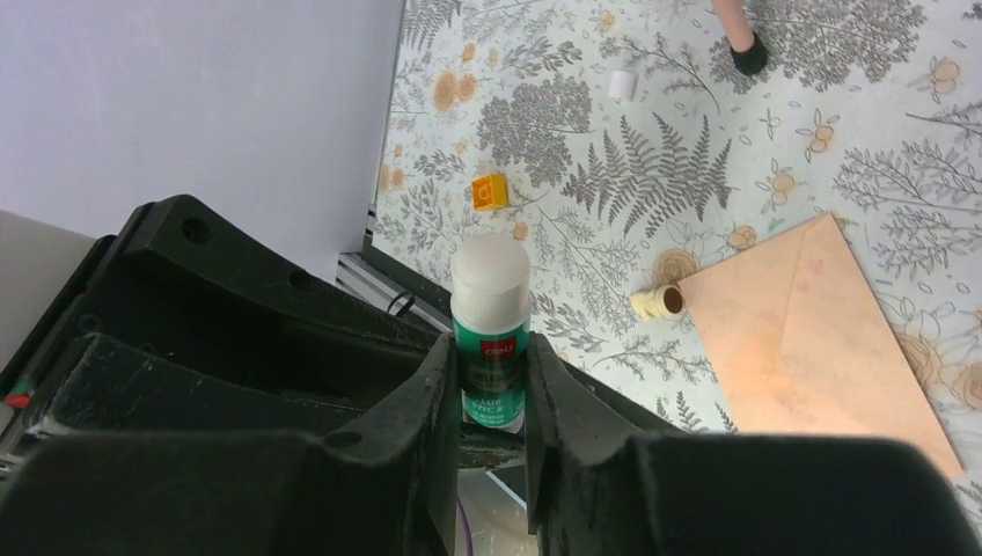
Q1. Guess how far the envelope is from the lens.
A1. 12.7 inches.

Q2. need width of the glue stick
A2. 0.7 inches.

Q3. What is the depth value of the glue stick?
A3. 4.2 inches.

